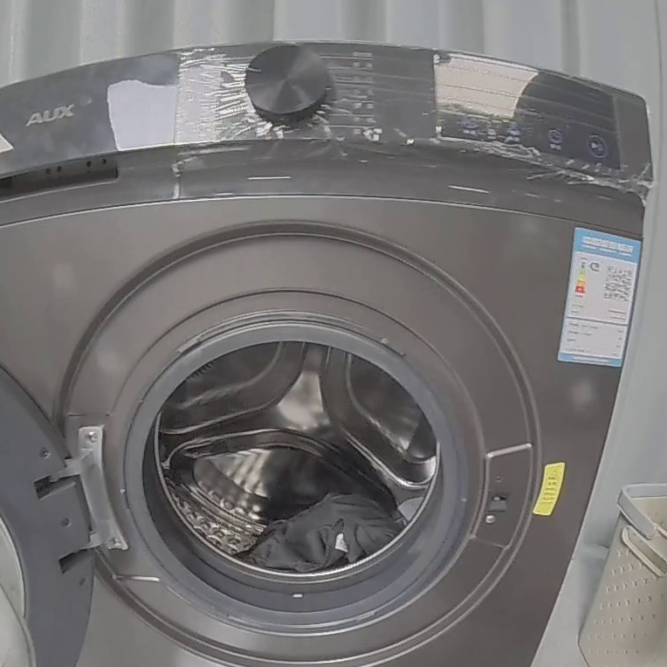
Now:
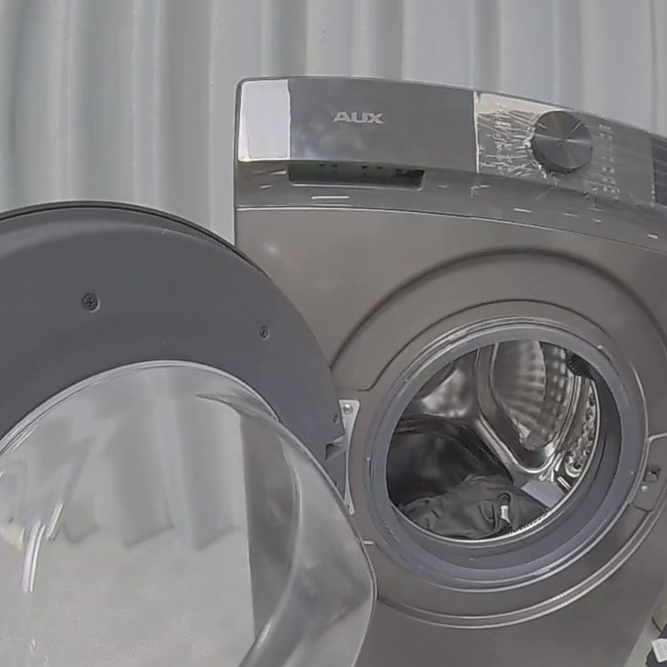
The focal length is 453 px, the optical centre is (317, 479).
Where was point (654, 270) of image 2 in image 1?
[456, 230]
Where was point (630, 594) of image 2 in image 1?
[499, 637]
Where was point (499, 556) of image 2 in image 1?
[330, 593]
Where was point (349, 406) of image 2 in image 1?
[93, 433]
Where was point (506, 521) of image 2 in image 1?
[343, 552]
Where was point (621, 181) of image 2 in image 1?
[384, 117]
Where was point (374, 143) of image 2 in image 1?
[63, 140]
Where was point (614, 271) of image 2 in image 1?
[391, 239]
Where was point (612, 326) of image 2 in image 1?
[405, 311]
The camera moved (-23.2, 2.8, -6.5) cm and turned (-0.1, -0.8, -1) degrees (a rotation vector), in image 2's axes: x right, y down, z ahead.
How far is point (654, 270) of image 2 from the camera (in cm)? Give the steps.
In image 1: (456, 230)
Lens distortion: too large to triangulate
Depth by eye: about 36.8 cm
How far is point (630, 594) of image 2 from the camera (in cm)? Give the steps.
In image 1: (499, 637)
Lens distortion: too large to triangulate
Depth by eye: about 54.8 cm
